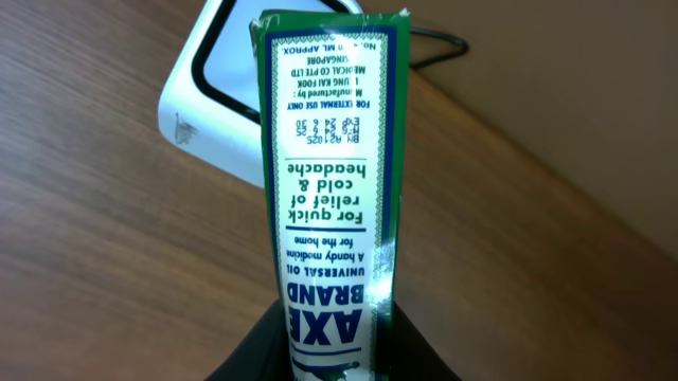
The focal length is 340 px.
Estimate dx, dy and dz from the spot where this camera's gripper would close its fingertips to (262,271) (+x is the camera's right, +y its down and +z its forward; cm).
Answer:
(-5.4, 2.6, 16.0)

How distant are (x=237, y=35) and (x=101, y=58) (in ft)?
0.364

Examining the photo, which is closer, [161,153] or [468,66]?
[161,153]

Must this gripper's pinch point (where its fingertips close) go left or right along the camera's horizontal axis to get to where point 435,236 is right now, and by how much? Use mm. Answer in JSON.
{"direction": "right", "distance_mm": 91}

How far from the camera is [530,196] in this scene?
361mm

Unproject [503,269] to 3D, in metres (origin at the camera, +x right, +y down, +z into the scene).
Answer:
(0.166, 0.079, 0.337)

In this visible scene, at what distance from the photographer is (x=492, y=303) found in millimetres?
327

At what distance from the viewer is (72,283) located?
212 millimetres

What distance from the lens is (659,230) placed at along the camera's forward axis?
1.314 feet

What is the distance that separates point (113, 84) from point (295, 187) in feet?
0.750

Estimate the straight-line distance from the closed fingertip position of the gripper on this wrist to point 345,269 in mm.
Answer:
30

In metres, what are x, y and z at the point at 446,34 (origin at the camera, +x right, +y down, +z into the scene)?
(0.089, -0.124, 0.274)

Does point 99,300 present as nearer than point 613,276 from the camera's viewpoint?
Yes

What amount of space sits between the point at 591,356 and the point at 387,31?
0.456 meters

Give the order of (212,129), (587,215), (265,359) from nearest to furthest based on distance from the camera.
(265,359)
(212,129)
(587,215)

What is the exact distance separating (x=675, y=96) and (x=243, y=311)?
34.2cm

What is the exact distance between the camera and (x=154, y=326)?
0.225 meters

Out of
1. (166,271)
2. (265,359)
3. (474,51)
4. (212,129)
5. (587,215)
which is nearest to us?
(265,359)

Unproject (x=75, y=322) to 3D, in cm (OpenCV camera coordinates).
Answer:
(-16.1, 8.2, 21.1)

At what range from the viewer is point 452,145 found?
0.331 meters

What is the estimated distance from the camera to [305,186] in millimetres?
69

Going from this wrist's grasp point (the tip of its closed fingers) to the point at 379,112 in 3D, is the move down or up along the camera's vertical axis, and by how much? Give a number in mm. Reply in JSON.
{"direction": "up", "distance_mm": 50}

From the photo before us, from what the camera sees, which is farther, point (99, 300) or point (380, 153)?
point (99, 300)

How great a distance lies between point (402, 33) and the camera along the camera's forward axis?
0.065m

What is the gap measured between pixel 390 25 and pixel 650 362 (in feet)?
1.791

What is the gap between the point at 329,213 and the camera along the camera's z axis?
0.069 m

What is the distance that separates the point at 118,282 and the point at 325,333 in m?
0.205
